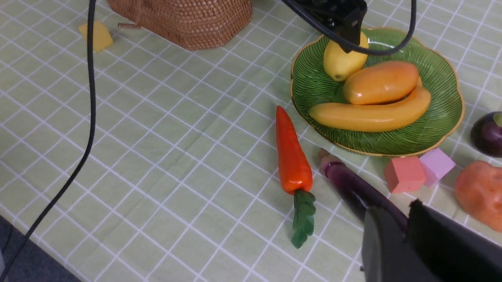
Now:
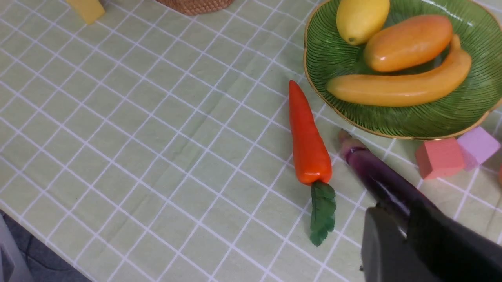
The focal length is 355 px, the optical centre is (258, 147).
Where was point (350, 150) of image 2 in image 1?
[328, 165]
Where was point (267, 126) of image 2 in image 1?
[256, 144]
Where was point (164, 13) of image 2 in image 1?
[167, 46]
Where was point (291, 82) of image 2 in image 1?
[278, 107]
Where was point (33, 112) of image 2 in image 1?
[38, 123]
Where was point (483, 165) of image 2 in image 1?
[441, 182]
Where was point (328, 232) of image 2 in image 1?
[308, 236]
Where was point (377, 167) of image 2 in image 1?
[352, 178]
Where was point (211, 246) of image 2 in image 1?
[199, 247]
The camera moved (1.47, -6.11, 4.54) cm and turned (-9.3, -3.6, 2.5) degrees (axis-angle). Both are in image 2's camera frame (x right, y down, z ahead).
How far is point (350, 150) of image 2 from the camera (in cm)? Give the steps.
Match in image 1: (328, 165)
Lens distortion: small
Without the rotation = (328, 165) rotated by (9.3, 3.6, -2.5) degrees = (351, 103)
Disparity in y = 103 - 150 = -47 px
Pixels from centre = 103 - 147 = -44 px
Depth = (focal length * move down - pixels from centre * move ahead) / disparity = (355 * (-6.11) - (-44) * 4.54) / (-47) = (-2169.05 - (-199.76)) / (-47) = -1969.29 / (-47) = 41.9 cm
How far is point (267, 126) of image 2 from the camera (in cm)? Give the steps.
Match in image 1: (256, 144)
Lens distortion: small
Without the rotation = (256, 144) rotated by (9.3, 3.6, -2.5) degrees = (277, 85)
Disparity in y = 85 - 126 = -41 px
Pixels from centre = 85 - 147 = -62 px
Depth = (focal length * move down - pixels from centre * move ahead) / disparity = (355 * (-6.11) - (-62) * 4.54) / (-41) = (-2169.05 - (-281.48)) / (-41) = -1887.57 / (-41) = 46.0 cm
